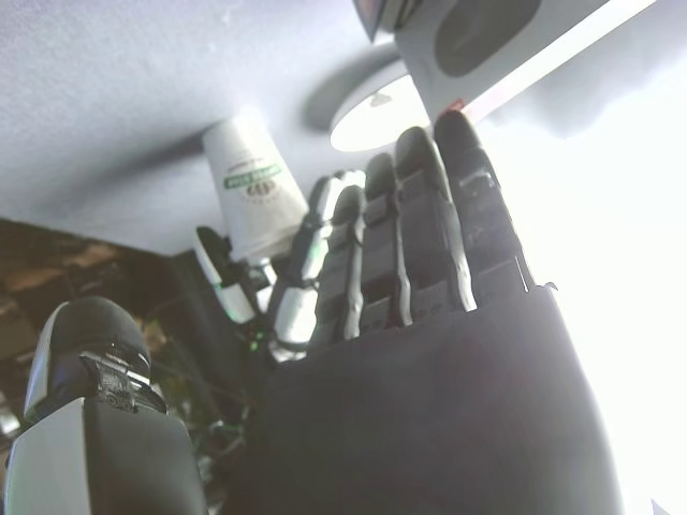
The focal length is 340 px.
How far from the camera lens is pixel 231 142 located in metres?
0.28
